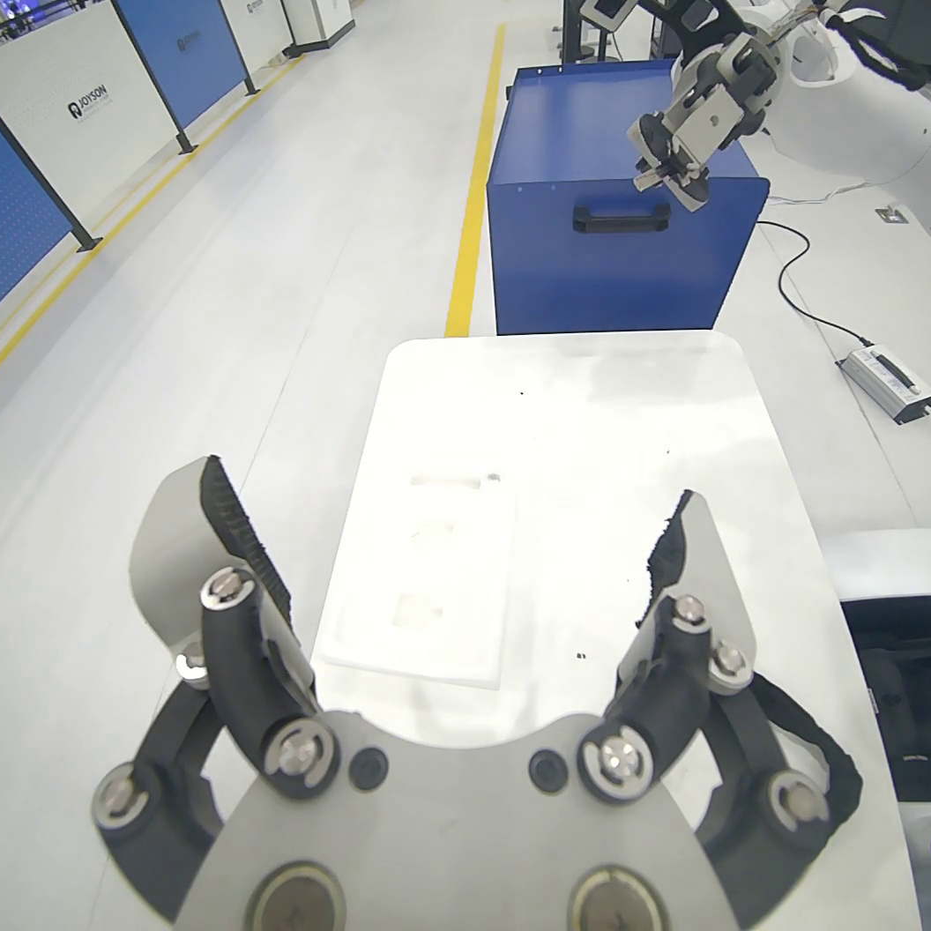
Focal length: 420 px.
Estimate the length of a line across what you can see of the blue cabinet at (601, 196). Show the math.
True size ≈ 40.6 cm
Edge pixels: (486, 199), (767, 192)
Apparent size = √((767 - 486)² + (199 - 192)²) = 281 px
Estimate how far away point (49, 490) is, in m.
1.503
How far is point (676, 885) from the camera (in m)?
0.048
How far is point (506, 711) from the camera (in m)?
0.434
